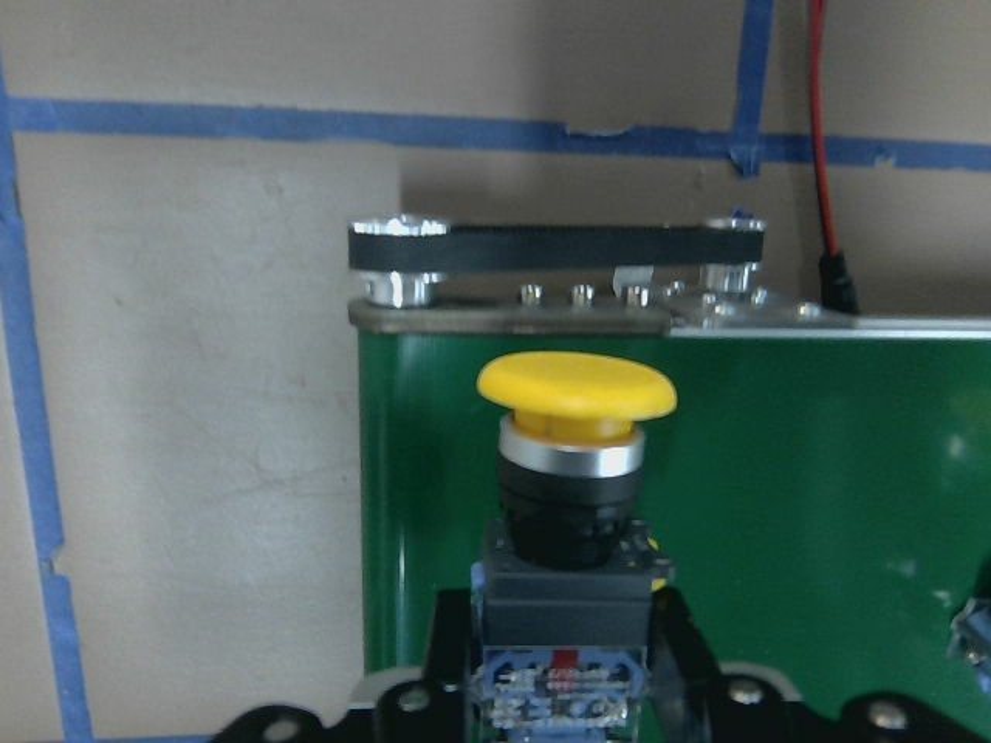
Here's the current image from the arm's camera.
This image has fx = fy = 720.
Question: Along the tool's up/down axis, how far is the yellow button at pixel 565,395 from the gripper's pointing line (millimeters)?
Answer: up: 55

